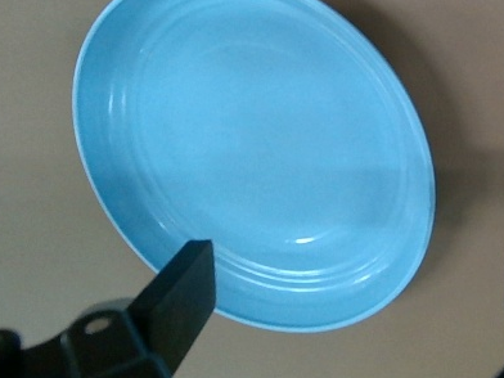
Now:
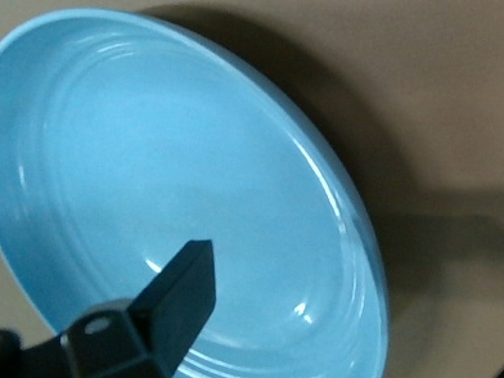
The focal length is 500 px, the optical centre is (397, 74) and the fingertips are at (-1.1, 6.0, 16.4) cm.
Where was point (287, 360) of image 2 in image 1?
[335, 260]
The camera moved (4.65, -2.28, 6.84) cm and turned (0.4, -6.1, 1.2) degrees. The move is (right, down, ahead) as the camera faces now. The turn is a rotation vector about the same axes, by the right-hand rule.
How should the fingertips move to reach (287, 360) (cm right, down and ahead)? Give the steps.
In image 1: (335, 260)
Lens distortion: small
With the camera's turn undone = (335, 260) rotated by (-0.4, 6.1, -1.2) degrees = (392, 263)
Disparity in x = 392 - 287 = 105 px
Pixels from centre = 392 - 397 = -5 px
Depth = (focal length * move right - pixels from centre * move ahead) / disparity = (500 * 4.65 - (-5) * 6.84) / 105 = (2325 - (-34.2)) / 105 = 2359.2 / 105 = 22.5 cm
Right of the camera ~ -5.0 cm
Down from the camera ~ 13.1 cm
Offset = (right, down, depth) - fingertips = (-5.0, 13.1, 22.5) - (-1.1, 6.0, 16.4) = (-3.9, 7.1, 6.1) cm
Would closing now pinch that exact spot? no
